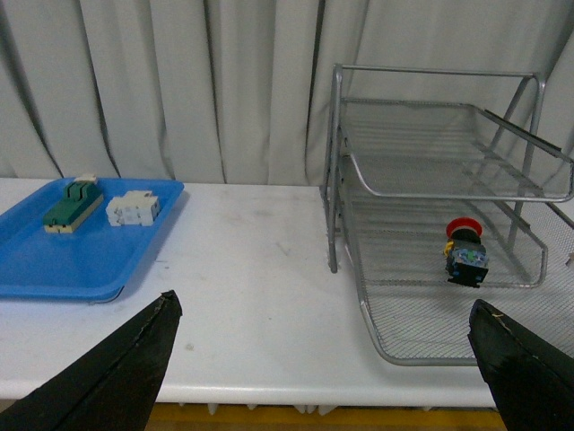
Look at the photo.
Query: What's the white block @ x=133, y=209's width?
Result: approximately 8.5cm
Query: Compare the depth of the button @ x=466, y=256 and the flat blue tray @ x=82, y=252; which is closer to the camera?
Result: the button
